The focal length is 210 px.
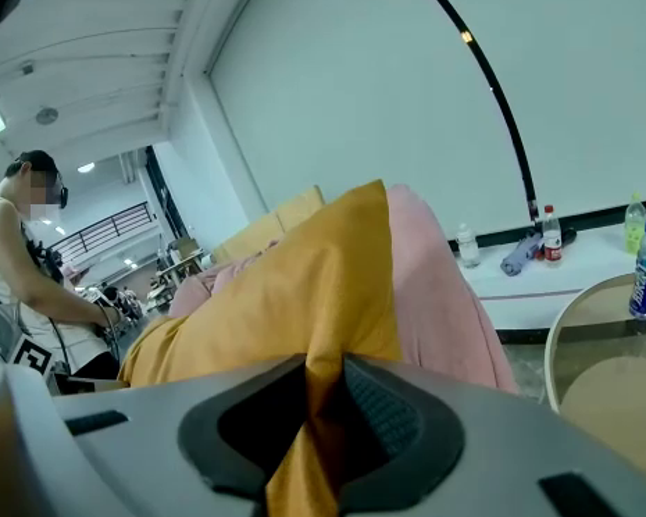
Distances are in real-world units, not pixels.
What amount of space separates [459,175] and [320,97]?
2.730 feet

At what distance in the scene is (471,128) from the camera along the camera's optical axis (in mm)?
640

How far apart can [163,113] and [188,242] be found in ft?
5.556

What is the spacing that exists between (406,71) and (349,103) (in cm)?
32.4

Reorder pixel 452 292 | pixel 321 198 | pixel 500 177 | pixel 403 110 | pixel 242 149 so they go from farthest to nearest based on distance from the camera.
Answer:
pixel 242 149 → pixel 321 198 → pixel 403 110 → pixel 500 177 → pixel 452 292

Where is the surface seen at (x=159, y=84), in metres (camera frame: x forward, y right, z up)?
(1.473, -1.772, 1.856)

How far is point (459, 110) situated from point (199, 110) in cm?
194.2

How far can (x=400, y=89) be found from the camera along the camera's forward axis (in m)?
0.727

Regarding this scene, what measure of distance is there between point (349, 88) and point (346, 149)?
1.044 ft

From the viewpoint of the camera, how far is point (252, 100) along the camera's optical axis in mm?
1284

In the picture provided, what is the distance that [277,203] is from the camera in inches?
64.83

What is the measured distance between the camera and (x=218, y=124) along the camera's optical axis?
1526 mm

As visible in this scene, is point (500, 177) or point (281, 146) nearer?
point (500, 177)

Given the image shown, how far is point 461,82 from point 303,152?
0.945 metres

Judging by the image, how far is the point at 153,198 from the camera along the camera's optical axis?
5054 millimetres

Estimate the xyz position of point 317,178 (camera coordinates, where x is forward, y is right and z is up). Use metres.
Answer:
(1.270, -0.036, 0.508)

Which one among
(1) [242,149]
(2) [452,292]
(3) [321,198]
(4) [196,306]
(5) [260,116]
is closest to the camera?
(2) [452,292]

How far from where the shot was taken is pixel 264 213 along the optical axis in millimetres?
1756

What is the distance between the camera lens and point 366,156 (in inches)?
39.30

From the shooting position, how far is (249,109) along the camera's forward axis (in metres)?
1.342

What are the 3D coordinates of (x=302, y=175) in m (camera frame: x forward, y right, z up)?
(1.340, -0.141, 0.557)

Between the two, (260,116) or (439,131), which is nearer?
(439,131)

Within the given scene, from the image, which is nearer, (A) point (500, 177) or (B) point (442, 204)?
(A) point (500, 177)
